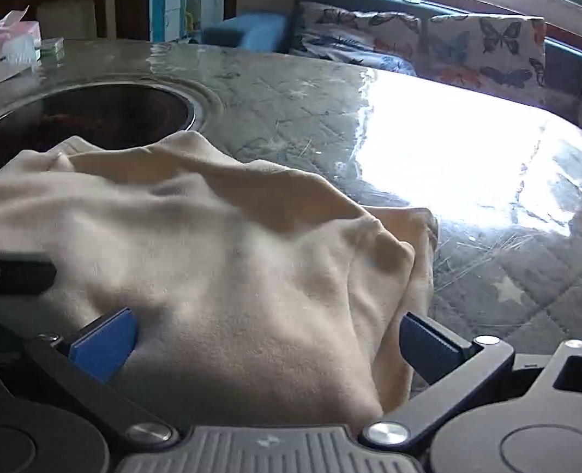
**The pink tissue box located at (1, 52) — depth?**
432mm

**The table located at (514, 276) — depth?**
223mm

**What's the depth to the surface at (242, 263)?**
187mm

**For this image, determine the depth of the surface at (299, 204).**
222mm

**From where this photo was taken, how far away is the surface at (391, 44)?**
1716mm

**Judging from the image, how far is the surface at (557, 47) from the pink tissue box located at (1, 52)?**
2207mm

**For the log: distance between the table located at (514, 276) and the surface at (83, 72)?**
568mm

